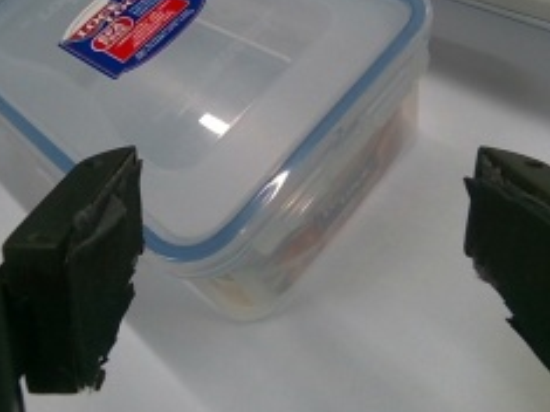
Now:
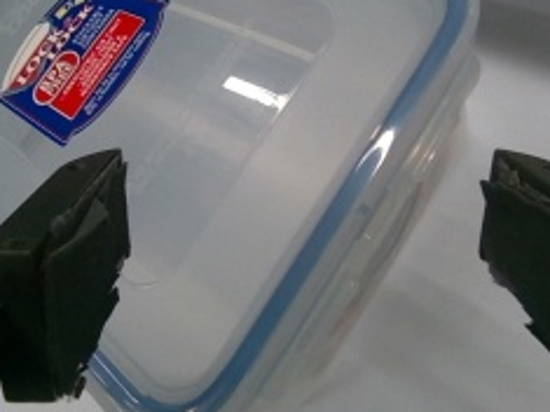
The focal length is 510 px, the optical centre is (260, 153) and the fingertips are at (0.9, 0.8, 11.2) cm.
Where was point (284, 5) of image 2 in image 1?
[294, 3]
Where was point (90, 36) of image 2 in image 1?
[143, 8]
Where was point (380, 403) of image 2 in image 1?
[330, 325]
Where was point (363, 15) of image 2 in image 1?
[350, 14]
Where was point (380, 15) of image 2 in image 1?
[361, 15]
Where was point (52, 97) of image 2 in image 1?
[108, 46]
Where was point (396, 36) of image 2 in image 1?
[372, 30]
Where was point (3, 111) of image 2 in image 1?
[63, 54]
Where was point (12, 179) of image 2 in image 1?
[67, 103]
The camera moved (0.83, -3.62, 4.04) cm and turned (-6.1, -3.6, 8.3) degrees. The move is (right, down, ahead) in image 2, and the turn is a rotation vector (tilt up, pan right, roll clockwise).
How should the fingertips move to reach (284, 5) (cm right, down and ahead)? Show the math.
Same point in image 1: (294, 3)
Lens distortion: small
Without the rotation = (294, 3) rotated by (6.1, 3.6, -8.3) degrees = (301, -65)
Shift in y = -65 - 5 = -70 px
Pixels from centre = -65 - 153 = -218 px
Depth = (focal length × move down - pixels from centre × move ahead) / shift = (510 × (-3.62) - (-218) × 4.04) / (-70) = (-1846.2 - (-880.72)) / (-70) = -965.48 / (-70) = 13.8 cm
Right of the camera = (x - centre x) × depth / focal length = (284 - 260) × 13.8 / 510 = 0.6 cm
Down from the camera = (y - centre y) × depth / focal length = (5 - 153) × 13.8 / 510 = -4.0 cm
From the fingertips = (right, down, depth) - fingertips = (0.6, -4.0, 13.8) - (0.9, 0.8, 11.2) = (-0.3, -4.8, 2.6) cm
Is that point where the fingertips would close? no
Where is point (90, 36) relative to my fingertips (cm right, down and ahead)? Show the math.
Same point in image 1: (143, 8)
Lens distortion: small
Without the rotation = (143, 8) rotated by (6.1, 3.6, -8.3) degrees = (149, -33)
Shift in y = -33 - 36 = -69 px
Pixels from centre = -33 - 153 = -186 px
Depth = (focal length × move down - pixels from centre × move ahead) / shift = (510 × (-3.62) - (-186) × 4.04) / (-69) = (-1846.2 - (-751.44)) / (-69) = -1094.76 / (-69) = 15.9 cm
Right of the camera = (x - centre x) × depth / focal length = (90 - 260) × 15.9 / 510 = -5.3 cm
Down from the camera = (y - centre y) × depth / focal length = (36 - 153) × 15.9 / 510 = -3.6 cm
From the fingertips = (right, down, depth) - fingertips = (-5.3, -3.6, 15.9) - (0.9, 0.8, 11.2) = (-6.2, -4.4, 4.7) cm
Is that point where the fingertips would close? no
